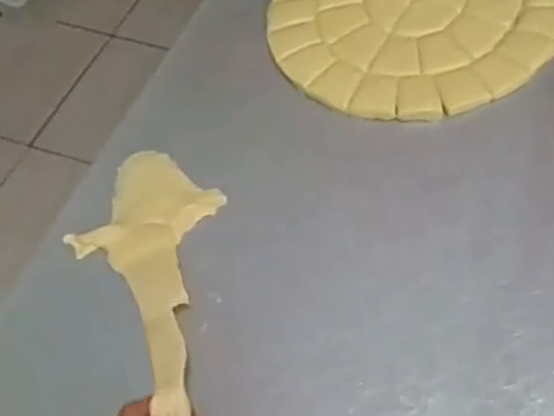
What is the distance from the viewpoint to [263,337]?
58.9cm

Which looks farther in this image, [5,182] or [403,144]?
[5,182]

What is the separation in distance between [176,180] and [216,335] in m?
0.165

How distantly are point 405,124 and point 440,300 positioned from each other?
18.1 centimetres

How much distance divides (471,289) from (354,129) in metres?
0.198

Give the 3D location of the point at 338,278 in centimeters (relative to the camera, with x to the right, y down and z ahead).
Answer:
(5.6, 6.2, 61.3)

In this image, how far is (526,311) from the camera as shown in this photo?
0.556m

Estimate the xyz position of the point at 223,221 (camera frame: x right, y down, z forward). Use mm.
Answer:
(-46, 12, 654)

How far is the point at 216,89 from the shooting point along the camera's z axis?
0.725 m

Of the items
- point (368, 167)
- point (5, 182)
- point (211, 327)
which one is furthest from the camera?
point (5, 182)

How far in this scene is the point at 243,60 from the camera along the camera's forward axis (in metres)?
0.739

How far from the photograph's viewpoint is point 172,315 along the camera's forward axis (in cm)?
57.6

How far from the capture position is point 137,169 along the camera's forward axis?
2.281 feet

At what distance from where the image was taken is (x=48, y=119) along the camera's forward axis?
204.3 centimetres

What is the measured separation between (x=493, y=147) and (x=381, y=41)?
0.175 m

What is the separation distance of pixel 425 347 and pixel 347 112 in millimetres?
248

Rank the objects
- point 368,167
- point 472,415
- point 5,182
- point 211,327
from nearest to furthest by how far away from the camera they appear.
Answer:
1. point 472,415
2. point 211,327
3. point 368,167
4. point 5,182

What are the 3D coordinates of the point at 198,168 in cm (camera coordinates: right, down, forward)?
(-7.1, -3.7, 68.6)

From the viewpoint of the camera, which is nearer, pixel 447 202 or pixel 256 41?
pixel 447 202

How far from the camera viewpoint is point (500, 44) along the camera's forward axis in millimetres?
694

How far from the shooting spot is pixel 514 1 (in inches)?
28.47
